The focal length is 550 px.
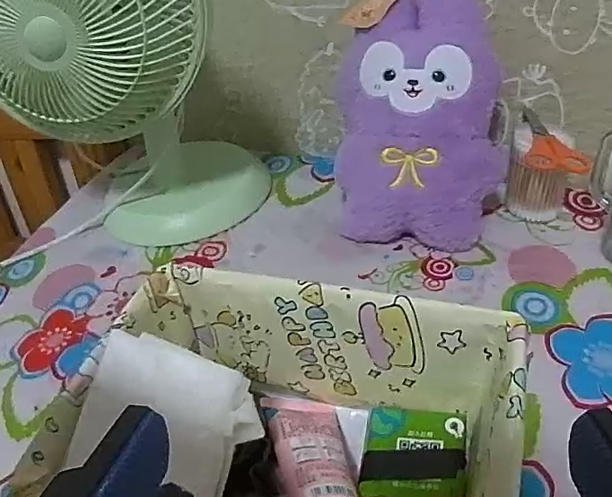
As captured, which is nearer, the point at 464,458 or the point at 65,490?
the point at 65,490

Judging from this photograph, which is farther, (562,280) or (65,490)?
(562,280)

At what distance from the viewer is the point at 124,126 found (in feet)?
1.40

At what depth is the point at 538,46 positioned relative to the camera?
45.3 cm

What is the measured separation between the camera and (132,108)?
0.40 meters

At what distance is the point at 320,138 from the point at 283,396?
341 millimetres

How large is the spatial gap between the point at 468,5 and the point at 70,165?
580 mm

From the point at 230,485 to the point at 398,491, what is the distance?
96mm

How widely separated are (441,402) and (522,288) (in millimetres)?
159

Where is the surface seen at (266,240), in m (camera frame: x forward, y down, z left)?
(0.485, -0.007, 0.035)

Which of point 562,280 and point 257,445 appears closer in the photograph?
point 257,445

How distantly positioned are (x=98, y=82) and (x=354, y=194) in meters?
0.22

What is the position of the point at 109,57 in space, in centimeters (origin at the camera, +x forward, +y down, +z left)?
(35.1, -13.1, 13.8)

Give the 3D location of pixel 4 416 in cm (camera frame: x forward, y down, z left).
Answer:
(34.6, 11.8, 22.2)

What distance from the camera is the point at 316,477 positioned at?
242 millimetres

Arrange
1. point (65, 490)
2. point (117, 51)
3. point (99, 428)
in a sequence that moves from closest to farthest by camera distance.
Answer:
point (65, 490), point (99, 428), point (117, 51)

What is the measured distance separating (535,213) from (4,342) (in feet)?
1.56

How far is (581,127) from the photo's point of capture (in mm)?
481

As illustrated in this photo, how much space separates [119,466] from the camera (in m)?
0.09

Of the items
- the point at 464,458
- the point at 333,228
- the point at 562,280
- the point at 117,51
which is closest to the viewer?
the point at 464,458

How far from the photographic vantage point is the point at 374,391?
0.30 meters

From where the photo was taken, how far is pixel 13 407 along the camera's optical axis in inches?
13.91

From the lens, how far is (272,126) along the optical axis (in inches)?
23.79
